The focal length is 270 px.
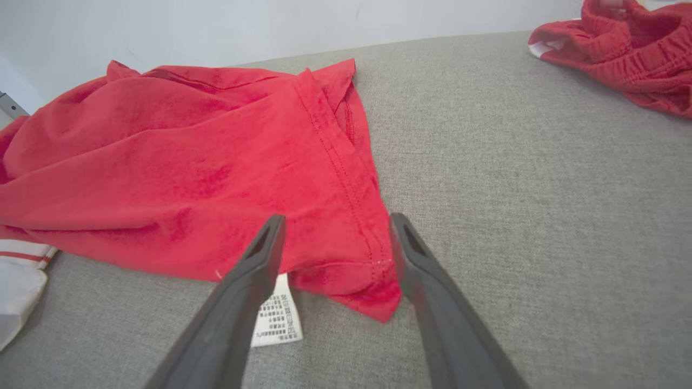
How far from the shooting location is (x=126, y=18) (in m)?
0.549

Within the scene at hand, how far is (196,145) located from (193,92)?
3.39 inches

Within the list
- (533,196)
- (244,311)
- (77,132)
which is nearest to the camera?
(244,311)

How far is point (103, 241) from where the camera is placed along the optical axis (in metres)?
0.172

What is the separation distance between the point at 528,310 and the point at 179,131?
25.5 centimetres

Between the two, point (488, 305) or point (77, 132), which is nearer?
point (488, 305)

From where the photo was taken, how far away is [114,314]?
149 mm

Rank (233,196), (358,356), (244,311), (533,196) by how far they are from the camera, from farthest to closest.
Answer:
1. (233,196)
2. (533,196)
3. (358,356)
4. (244,311)

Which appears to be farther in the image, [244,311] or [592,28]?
[592,28]

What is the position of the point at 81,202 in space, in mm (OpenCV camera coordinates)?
(-188, -9, 183)

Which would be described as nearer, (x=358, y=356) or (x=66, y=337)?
(x=358, y=356)

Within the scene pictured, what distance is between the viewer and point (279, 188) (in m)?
0.176

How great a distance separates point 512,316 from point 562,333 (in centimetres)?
1.8

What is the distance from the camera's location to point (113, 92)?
0.756 feet

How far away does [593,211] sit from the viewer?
0.417 feet

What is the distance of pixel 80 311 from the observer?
6.11 inches

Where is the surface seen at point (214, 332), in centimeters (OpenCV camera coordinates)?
(-3.2, 2.8, 6.3)

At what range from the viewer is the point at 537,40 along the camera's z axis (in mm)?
225

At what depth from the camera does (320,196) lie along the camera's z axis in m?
0.164

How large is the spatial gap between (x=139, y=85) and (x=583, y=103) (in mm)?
360

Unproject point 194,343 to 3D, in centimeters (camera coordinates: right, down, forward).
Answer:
(-3.5, 3.0, 6.1)

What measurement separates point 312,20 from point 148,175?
1.503ft

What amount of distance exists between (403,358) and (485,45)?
1.035ft
